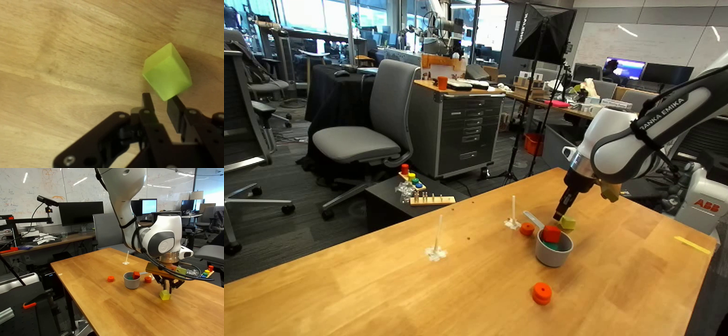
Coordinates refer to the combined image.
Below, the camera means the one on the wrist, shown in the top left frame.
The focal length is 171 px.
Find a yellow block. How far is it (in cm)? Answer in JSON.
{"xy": [168, 77], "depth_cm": 13.1}
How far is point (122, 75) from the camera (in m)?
0.171
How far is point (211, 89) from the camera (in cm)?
17.6
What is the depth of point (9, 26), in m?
0.150
